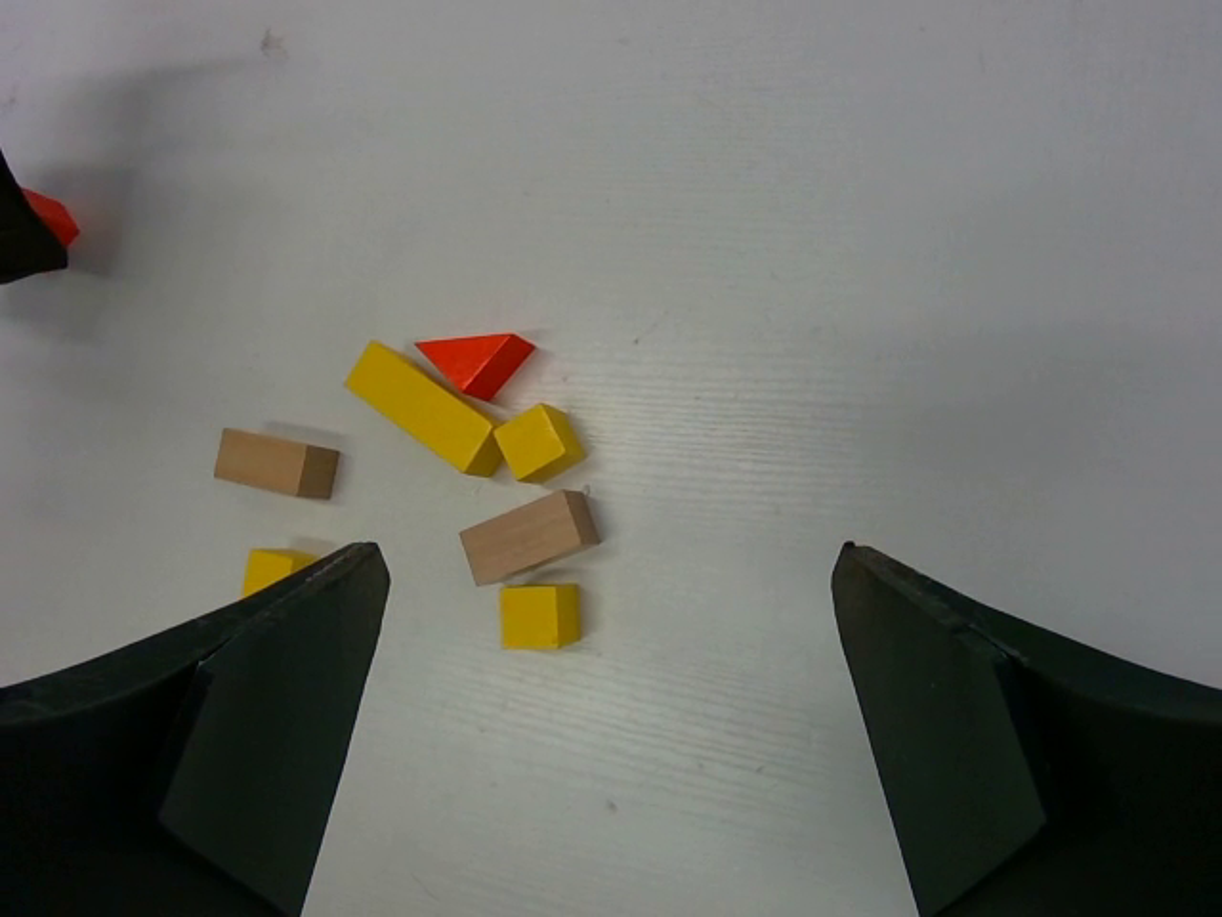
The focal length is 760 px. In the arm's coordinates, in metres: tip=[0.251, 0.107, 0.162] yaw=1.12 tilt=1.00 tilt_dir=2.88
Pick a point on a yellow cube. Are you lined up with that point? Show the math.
Yellow cube: at (541, 616)
Where the gripper would land if it went straight down: (725, 552)
Offset right in the image: about -0.070 m
Offset up in the image: about -0.025 m
Image right, in the arm's axes = (cos(yaw), sin(yaw)) = (cos(1.12), sin(1.12)) = (0.436, 0.900)
Image up, in the arm's axes = (-sin(yaw), cos(yaw)) = (-0.900, 0.436)
Move = offset right * image right + offset up * image up = -0.070 * (0.436, 0.900) + (-0.025) * (-0.900, 0.436) = (-0.008, -0.074) m
New position = tip + move = (0.251, 0.107) + (-0.008, -0.074) = (0.243, 0.033) m
Distance to move = sqrt((-0.008)^2 + (-0.074)^2) = 0.074 m
Lined up (within 0.02 m)? 0.074 >= 0.02, so no
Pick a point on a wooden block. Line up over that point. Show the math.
Wooden block: at (545, 530)
Where the gripper would land if it went straight down: (725, 552)
Offset right in the image: about -0.069 m
Offset up in the image: about 0.009 m
Image right, in the arm's axes = (cos(yaw), sin(yaw)) = (cos(1.12), sin(1.12)) = (0.436, 0.900)
Image up, in the arm's axes = (-sin(yaw), cos(yaw)) = (-0.900, 0.436)
Move = offset right * image right + offset up * image up = -0.069 * (0.436, 0.900) + 0.009 * (-0.900, 0.436) = (-0.038, -0.058) m
New position = tip + move = (0.251, 0.107) + (-0.038, -0.058) = (0.213, 0.049) m
Distance to move = sqrt((-0.038)^2 + (-0.058)^2) = 0.069 m
Lined up already (within 0.02 m)? 0.069 >= 0.02, so no
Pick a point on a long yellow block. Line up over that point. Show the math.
Long yellow block: at (384, 377)
Where the gripper would land if it went straight down: (725, 552)
Offset right in the image: about -0.145 m
Offset up in the image: about 0.077 m
Image right, in the arm's axes = (cos(yaw), sin(yaw)) = (cos(1.12), sin(1.12)) = (0.436, 0.900)
Image up, in the arm's axes = (-sin(yaw), cos(yaw)) = (-0.900, 0.436)
Move = offset right * image right + offset up * image up = -0.145 * (0.436, 0.900) + 0.077 * (-0.900, 0.436) = (-0.133, -0.097) m
New position = tip + move = (0.251, 0.107) + (-0.133, -0.097) = (0.118, 0.010) m
Distance to move = sqrt((-0.133)^2 + (-0.097)^2) = 0.165 m
Lined up already (within 0.02 m)? 0.165 >= 0.02, so no
